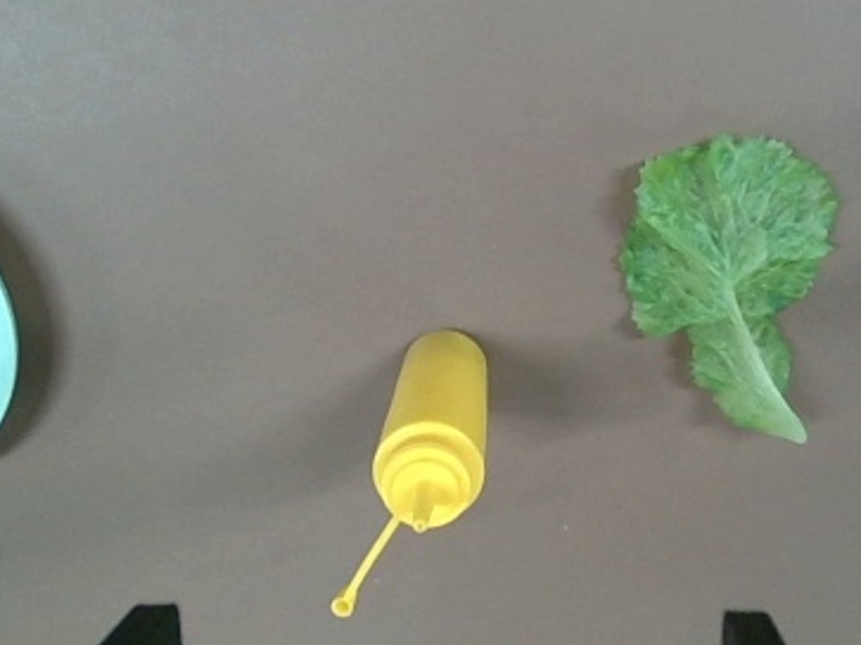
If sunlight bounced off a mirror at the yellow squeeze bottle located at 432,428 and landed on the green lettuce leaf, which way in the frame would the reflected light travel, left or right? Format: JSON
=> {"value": "right"}
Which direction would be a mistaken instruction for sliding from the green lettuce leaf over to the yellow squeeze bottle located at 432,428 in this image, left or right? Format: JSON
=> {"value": "right"}
